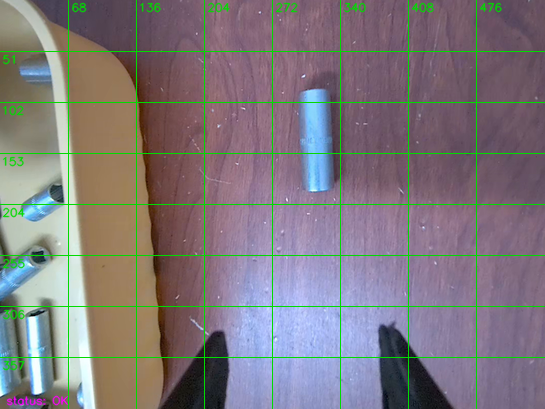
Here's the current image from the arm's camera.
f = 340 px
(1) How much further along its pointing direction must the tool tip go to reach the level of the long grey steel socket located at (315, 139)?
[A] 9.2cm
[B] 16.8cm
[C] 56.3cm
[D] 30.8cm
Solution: [A] 9.2cm
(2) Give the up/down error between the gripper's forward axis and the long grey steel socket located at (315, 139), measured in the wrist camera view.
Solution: 2.0cm up.
